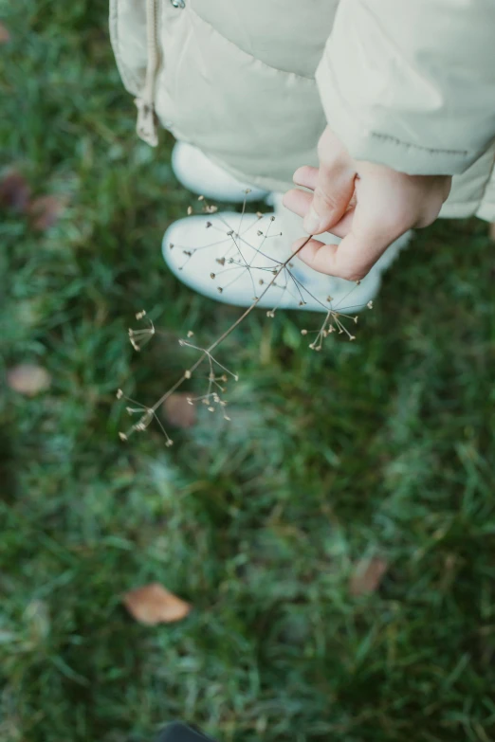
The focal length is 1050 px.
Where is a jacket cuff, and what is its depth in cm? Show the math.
Pixel: (382, 140)
Edges: (320, 97), (454, 174)
Apparent size = sqrt((454 - 320)^2 + (174 - 97)^2) = 155 px
True size ≈ 8.0 cm
Depth = focal length * true size / apparent size = 1050 * 8.0 / 155 = 54.2 cm
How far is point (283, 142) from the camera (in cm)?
67.9
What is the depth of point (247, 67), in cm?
63.8
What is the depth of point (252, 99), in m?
0.655
